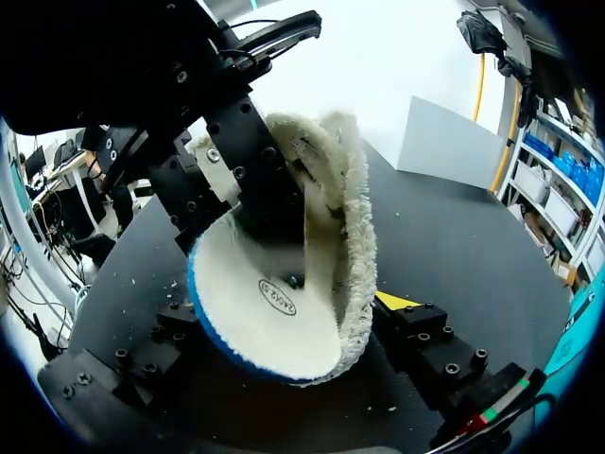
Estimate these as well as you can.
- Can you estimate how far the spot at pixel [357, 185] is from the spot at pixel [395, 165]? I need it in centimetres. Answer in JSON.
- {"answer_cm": 28.7}
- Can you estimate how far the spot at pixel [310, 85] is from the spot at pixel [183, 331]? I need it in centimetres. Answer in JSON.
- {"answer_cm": 149.3}
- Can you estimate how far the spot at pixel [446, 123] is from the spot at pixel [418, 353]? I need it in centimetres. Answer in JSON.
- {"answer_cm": 37.1}
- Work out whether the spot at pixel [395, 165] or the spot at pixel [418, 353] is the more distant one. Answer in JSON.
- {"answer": "spot at pixel [395, 165]"}
